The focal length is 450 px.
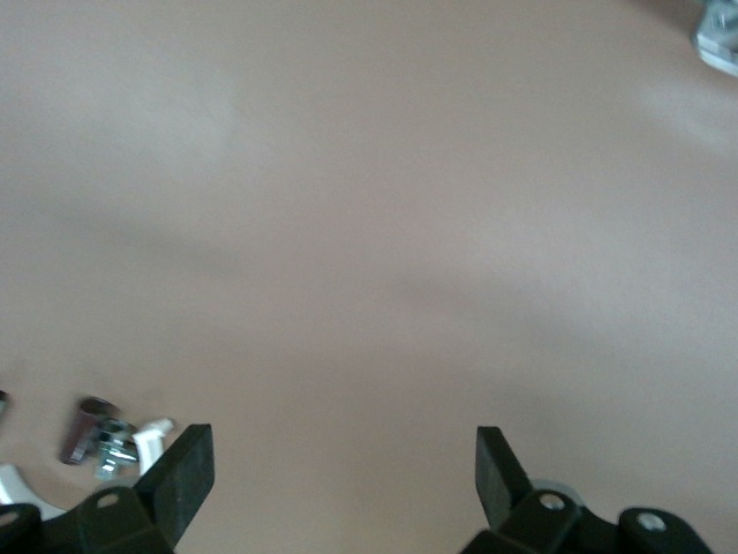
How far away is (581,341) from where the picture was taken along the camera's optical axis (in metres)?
0.470

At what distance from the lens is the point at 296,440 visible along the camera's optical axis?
473 millimetres

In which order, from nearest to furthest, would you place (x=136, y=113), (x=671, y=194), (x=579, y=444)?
(x=136, y=113)
(x=671, y=194)
(x=579, y=444)

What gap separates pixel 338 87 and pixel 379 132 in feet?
0.185

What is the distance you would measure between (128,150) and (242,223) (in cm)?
12.4

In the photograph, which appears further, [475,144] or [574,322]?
[574,322]

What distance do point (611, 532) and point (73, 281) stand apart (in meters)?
0.487

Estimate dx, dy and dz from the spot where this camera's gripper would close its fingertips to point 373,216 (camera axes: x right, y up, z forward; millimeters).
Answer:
(11, 126, 274)

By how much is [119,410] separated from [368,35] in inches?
17.57

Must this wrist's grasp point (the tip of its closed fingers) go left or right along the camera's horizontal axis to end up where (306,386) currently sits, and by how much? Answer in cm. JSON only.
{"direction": "left", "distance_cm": 5.9}

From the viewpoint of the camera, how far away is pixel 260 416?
18.38 inches

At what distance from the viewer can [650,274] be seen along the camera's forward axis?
1.514ft

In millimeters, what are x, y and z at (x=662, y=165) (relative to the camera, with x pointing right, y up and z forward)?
(290, 116, 444)

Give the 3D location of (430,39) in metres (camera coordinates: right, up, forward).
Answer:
(0.054, 0.226, 0.415)

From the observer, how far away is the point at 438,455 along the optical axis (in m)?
0.484

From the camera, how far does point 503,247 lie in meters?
0.449

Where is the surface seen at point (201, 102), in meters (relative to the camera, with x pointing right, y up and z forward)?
(-0.160, 0.167, 0.414)

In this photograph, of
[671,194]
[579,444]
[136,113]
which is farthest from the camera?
[579,444]

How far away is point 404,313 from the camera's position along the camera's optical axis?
1.496 feet

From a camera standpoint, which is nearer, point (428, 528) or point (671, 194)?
point (671, 194)

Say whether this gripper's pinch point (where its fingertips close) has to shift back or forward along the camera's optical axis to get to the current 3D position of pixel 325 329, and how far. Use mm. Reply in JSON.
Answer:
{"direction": "forward", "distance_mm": 291}

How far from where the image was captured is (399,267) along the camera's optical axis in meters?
0.448

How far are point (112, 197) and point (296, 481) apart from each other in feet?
1.131

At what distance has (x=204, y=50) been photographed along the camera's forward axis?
40.6cm

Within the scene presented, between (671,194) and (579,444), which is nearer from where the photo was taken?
(671,194)

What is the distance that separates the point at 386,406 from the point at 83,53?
1.455 feet

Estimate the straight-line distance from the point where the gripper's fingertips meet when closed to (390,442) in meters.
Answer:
0.334
